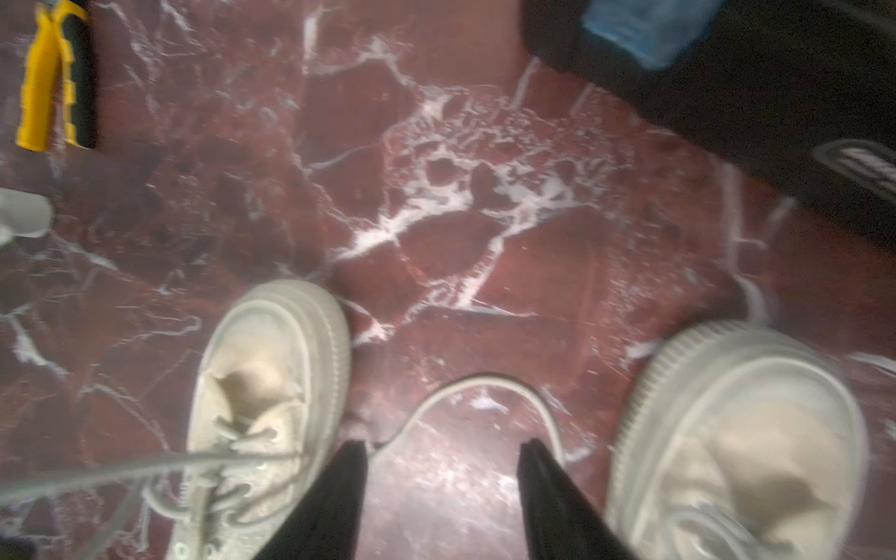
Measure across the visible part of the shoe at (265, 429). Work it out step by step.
Actual size: about 9.5 cm
Edge pixels: (192, 405), (328, 451)
Size in pixels = sqrt((328 - 192)^2 + (451 - 405)^2) = 144 px
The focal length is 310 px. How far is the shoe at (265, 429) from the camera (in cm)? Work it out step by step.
Distance = focal length * actual size / size in pixels = 310 * 9.5 / 144 = 20.5 cm
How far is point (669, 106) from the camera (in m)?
0.186
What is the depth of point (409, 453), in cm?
23.0
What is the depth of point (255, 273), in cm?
25.7
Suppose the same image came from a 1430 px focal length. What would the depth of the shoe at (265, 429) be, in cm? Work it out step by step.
Distance = focal length * actual size / size in pixels = 1430 * 9.5 / 144 = 94.3 cm
